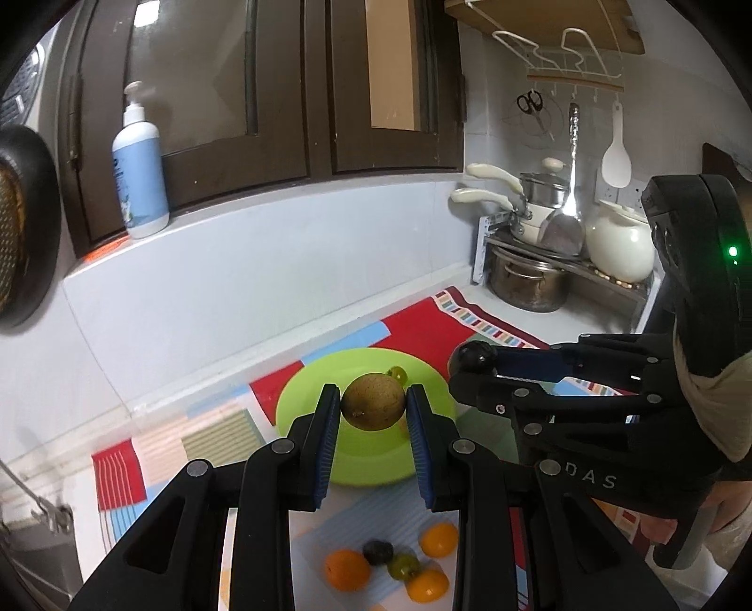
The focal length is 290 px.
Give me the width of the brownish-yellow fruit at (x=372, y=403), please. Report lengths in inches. 1.0
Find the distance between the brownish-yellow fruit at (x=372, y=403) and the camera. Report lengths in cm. 11.0
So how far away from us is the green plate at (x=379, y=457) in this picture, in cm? 29.1
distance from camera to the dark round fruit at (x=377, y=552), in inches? 7.3
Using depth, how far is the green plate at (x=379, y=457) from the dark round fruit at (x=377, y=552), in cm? 11.5
